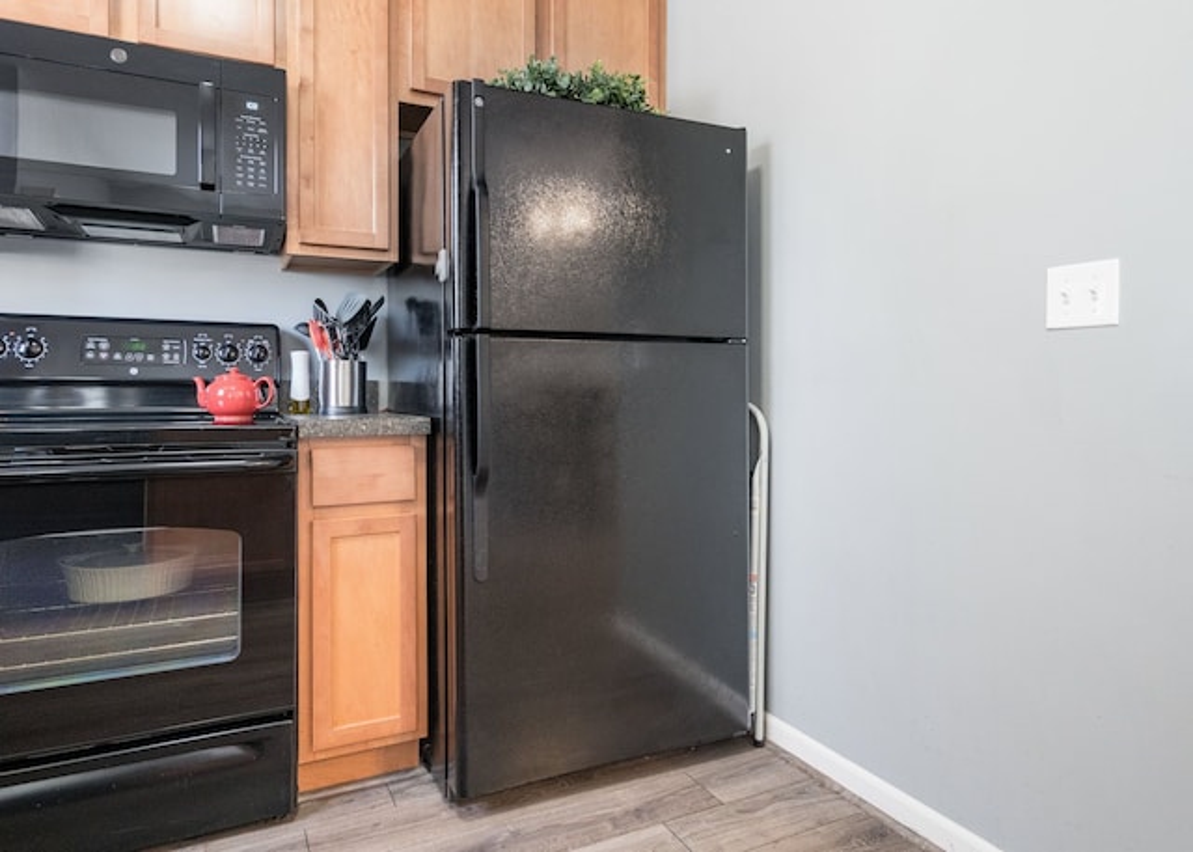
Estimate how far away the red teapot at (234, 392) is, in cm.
171.6
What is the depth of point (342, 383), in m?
2.010
